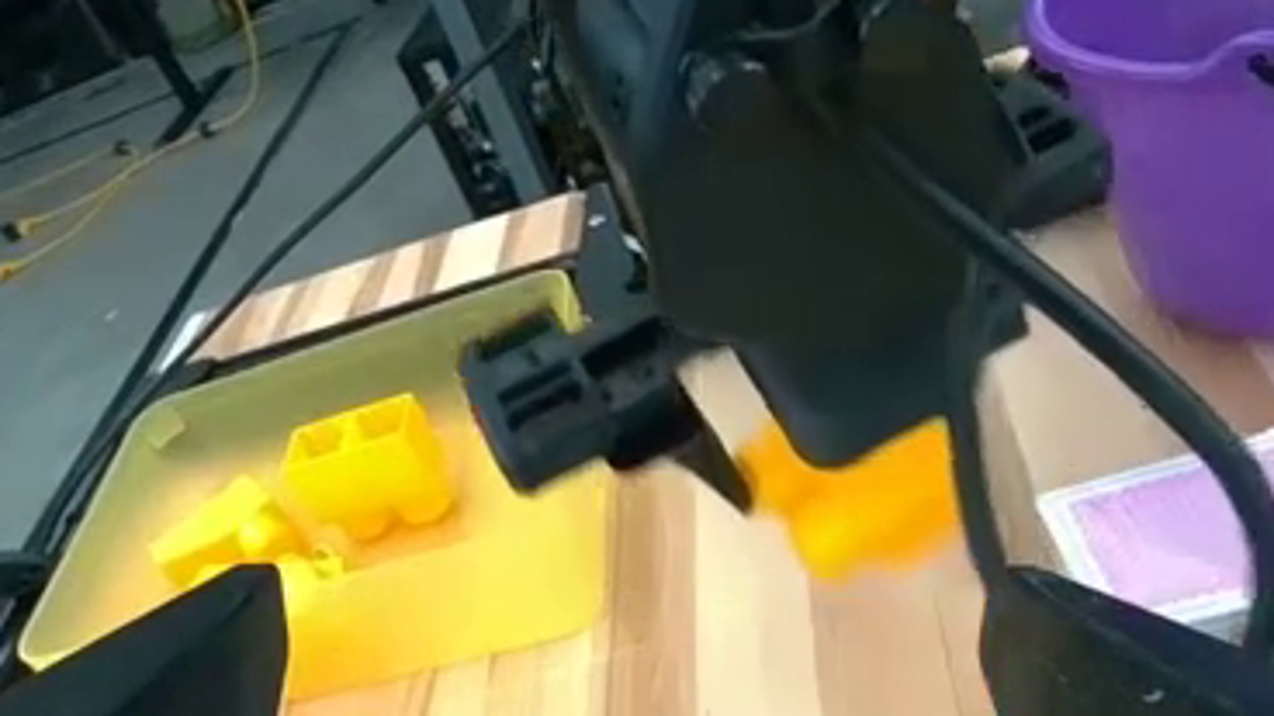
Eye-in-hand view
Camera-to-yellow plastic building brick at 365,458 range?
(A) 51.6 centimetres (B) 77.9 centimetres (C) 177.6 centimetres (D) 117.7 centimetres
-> A
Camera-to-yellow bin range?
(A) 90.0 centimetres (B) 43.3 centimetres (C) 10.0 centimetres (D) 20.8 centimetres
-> B
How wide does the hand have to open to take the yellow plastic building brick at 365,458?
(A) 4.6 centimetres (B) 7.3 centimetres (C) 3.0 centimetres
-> B
